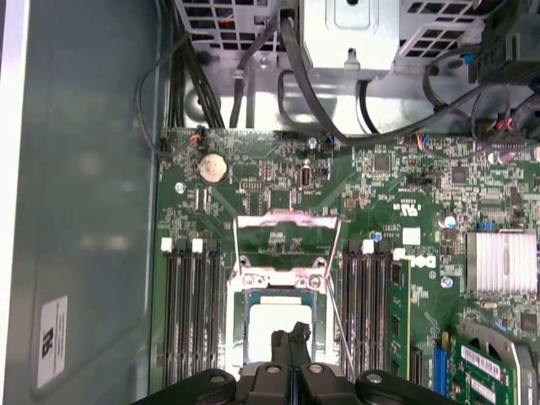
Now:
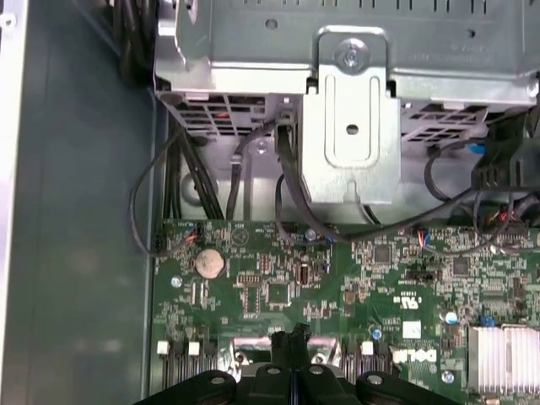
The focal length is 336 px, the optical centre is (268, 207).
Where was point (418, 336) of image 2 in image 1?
[417, 242]
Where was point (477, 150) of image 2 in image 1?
hidden
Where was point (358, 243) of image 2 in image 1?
[358, 151]
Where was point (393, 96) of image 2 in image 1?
out of view
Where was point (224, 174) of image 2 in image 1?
[227, 90]
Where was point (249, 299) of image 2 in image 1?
[251, 205]
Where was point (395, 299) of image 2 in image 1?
[395, 207]
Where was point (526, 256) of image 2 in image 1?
[523, 167]
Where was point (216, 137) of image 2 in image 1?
[219, 52]
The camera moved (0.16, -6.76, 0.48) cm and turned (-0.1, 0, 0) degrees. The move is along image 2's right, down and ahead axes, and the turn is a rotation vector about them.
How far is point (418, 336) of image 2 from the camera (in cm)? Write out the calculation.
In image 1: (417, 242)
Lens distortion: small
With the camera's turn undone = (417, 242) rotated by (0.1, 0, 0) degrees = (417, 241)
Parallax in y = 241 - 336 = -95 px
Pixels from centre = 241 - 207 = 34 px
Depth = (focal length * move down - pixels from centre * move ahead) / parallax = (336 * (-6.76) - 34 * 0.48) / (-95) = (-2271.36 - 16.32) / (-95) = -2287.68 / (-95) = 24.1 cm
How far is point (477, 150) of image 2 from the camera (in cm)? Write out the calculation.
In image 1: hidden, so can't triangulate
Depth by eye ~ 23.9 cm
